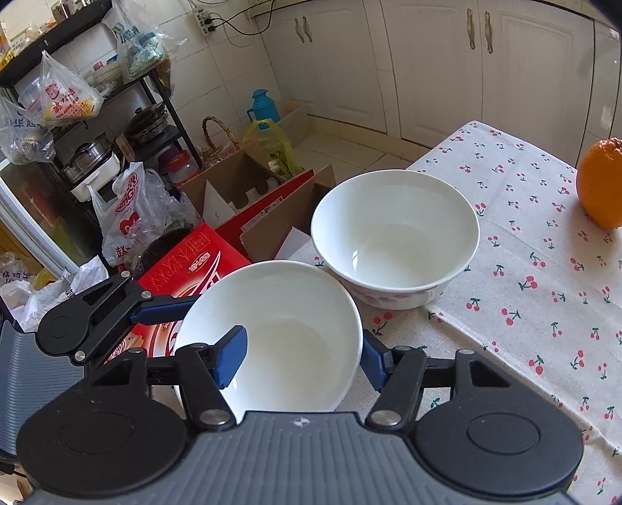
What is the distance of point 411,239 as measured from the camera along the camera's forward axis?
217 mm

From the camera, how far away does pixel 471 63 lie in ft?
2.059

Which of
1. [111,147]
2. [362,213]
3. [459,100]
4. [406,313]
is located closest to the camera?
[406,313]

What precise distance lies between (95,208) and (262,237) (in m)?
0.731

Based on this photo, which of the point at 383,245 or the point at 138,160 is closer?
the point at 383,245

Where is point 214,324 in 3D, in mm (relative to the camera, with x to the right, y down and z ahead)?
(-52, 35, 166)

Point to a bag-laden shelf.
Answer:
(78, 97)

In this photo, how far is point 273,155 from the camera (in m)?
1.133

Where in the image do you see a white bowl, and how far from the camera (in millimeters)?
(296, 311), 167 millimeters

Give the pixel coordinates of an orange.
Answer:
(601,183)

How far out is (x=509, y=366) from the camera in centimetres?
14.4

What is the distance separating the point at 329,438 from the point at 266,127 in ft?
3.931

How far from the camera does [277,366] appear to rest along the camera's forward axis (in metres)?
0.157

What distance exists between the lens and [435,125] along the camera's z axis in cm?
93.5

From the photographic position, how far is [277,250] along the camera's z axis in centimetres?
68.7

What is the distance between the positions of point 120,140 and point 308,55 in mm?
953

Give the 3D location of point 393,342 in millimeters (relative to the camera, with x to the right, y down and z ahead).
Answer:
(61, 51, 182)

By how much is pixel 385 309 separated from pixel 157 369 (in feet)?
0.473

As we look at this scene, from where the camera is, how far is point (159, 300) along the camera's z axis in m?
0.171

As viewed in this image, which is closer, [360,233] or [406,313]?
[406,313]

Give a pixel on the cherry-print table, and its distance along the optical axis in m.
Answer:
[525, 233], 0.200 m
